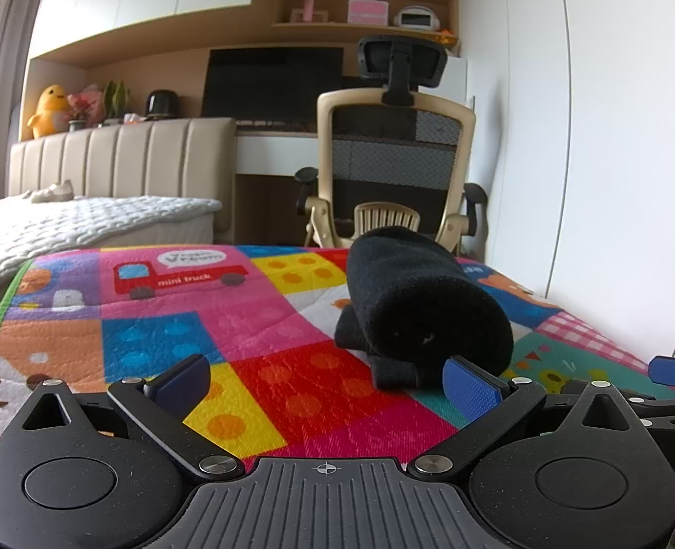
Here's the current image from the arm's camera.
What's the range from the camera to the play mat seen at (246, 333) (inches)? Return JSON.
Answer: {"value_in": 12.5}
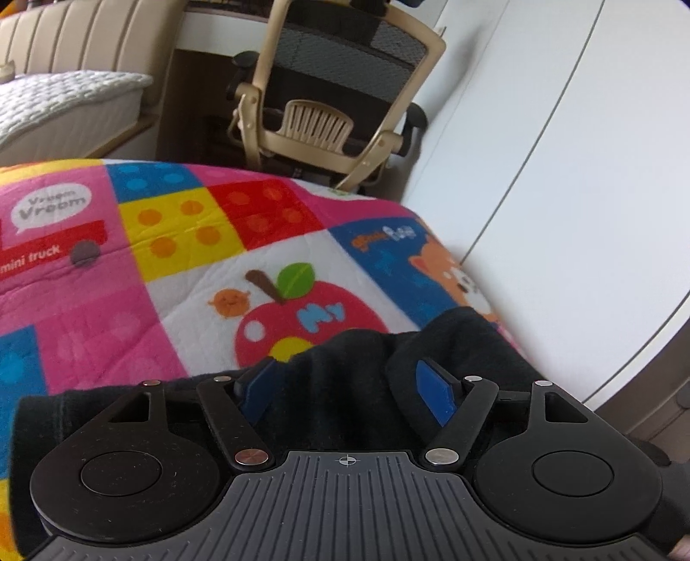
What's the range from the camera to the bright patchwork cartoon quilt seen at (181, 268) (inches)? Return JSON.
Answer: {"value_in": 9.3}
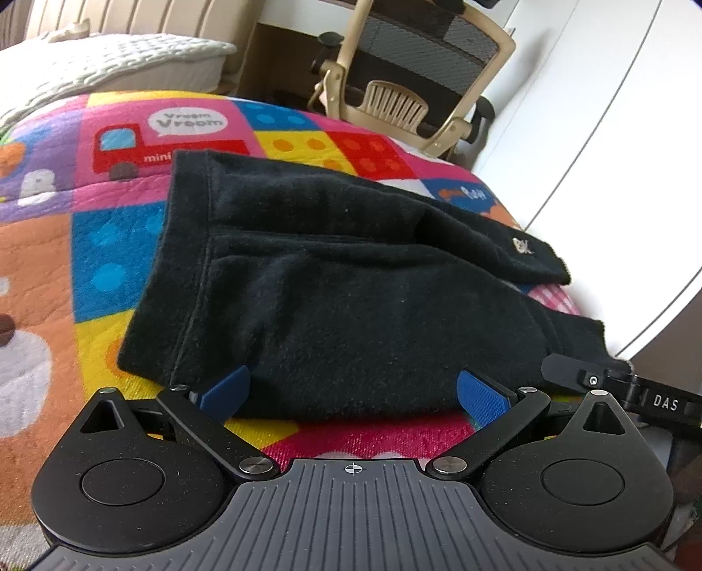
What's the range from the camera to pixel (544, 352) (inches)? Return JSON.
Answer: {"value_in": 9.9}
